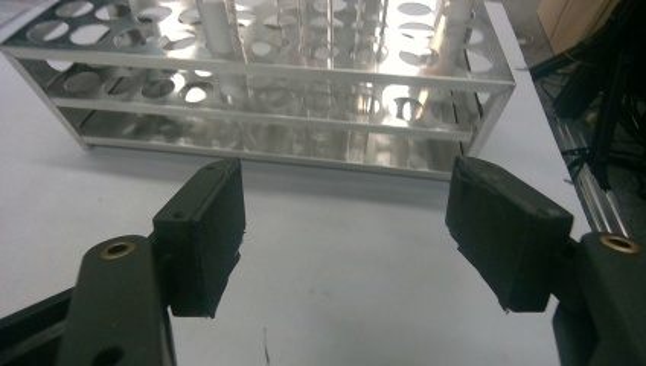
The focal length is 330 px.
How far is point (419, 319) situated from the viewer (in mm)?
151

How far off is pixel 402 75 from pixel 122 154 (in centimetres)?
18.2

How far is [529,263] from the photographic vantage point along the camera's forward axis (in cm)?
7.3

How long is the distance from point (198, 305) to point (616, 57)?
1414 millimetres

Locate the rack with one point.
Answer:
(261, 84)

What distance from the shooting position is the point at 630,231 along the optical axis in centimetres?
97.5

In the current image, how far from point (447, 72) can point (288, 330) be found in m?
0.135

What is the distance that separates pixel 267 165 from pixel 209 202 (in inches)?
5.23

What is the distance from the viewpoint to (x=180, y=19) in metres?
0.174

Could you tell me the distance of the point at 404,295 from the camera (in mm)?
158

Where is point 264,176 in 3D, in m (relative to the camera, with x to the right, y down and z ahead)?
(-0.035, -0.005, 0.204)

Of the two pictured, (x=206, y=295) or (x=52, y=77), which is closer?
(x=206, y=295)

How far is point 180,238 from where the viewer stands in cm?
7.0

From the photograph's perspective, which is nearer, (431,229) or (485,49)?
(485,49)

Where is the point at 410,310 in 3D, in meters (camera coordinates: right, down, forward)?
(0.041, 0.059, 0.154)

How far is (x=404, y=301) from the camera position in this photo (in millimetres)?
156

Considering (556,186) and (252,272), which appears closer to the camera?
(252,272)

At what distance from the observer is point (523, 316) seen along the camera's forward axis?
0.152m
